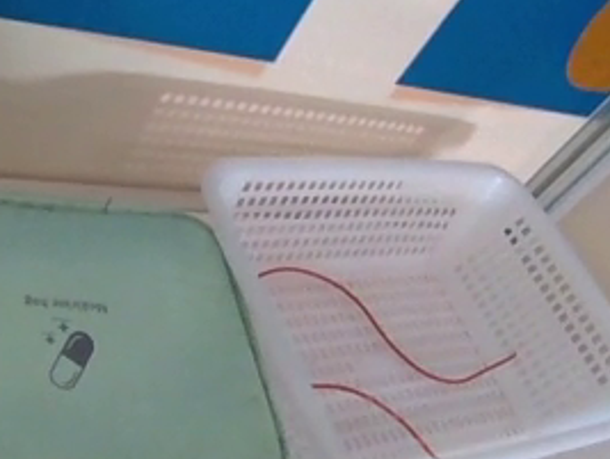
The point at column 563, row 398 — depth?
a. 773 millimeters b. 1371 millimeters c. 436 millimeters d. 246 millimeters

a

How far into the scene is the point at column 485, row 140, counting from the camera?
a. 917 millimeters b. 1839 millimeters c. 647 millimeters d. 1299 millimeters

a

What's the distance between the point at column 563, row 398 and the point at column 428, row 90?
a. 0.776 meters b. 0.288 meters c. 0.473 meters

b

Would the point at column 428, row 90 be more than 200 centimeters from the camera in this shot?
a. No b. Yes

a

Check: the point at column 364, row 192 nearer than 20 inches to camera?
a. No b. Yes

a

